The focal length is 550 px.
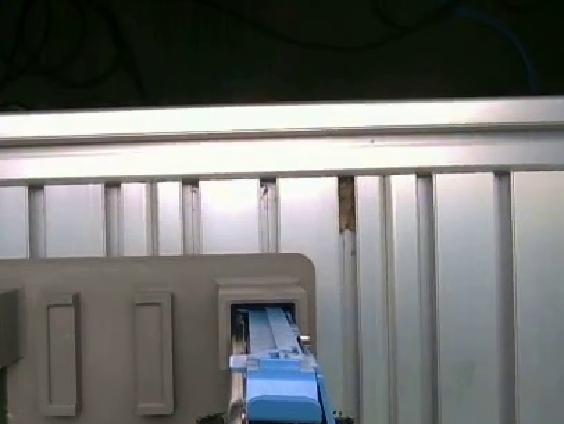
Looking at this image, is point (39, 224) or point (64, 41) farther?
point (64, 41)

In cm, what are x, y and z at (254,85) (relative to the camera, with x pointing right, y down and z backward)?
(-5.6, -25.4, -111.2)

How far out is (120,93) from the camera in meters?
1.102

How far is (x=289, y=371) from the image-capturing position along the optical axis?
135 mm

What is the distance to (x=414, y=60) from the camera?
1131 mm

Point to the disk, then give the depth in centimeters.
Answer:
[274, 334], 18.8 centimeters

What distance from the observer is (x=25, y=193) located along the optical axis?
0.890 ft

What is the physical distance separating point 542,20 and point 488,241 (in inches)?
40.50

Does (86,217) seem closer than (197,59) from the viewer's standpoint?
Yes

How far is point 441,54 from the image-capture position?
3.721ft

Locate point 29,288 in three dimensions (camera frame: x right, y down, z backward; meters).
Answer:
(-0.124, 0.038, -0.259)

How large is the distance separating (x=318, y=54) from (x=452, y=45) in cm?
26.6

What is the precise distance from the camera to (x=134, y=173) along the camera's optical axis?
277 millimetres

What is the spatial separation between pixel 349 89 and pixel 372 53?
0.086 meters

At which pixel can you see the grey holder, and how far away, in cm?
(109,295), 26.4 cm

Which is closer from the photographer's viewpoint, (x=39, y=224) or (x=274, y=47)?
(x=39, y=224)

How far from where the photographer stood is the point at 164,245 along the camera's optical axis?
0.276 m

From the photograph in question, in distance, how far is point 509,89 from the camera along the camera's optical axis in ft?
3.747

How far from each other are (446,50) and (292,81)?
1.027 feet
